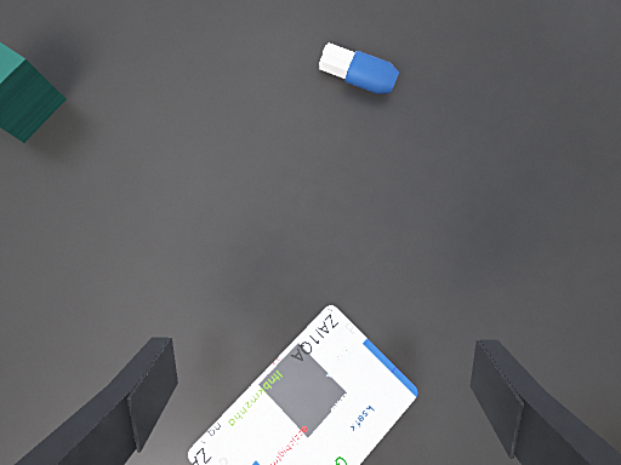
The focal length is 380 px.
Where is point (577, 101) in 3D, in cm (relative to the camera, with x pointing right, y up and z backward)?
(14.3, 7.0, -20.1)

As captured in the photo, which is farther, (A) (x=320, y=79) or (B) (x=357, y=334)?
(A) (x=320, y=79)

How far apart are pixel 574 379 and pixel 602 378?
0.013 m

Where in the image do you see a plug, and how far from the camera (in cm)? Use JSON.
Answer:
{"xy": [359, 69], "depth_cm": 18.7}

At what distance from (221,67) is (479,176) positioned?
0.144 m

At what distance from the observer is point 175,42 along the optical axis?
199mm

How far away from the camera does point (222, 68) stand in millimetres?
197

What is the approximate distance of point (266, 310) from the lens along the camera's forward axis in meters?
0.169

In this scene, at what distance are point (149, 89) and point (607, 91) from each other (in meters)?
0.243

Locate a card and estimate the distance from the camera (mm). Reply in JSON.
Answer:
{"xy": [312, 403], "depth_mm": 159}

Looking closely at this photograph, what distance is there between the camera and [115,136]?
0.186 meters

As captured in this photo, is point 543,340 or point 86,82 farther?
point 86,82

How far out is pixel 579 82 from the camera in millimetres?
203

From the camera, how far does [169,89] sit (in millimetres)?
193

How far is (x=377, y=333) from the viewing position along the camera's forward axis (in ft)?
0.551

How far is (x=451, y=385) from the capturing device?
0.164 meters

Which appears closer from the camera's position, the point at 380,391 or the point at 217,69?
the point at 380,391

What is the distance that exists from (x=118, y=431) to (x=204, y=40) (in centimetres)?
18.6

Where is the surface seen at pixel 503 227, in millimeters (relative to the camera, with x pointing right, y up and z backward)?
(94, 3, -182)
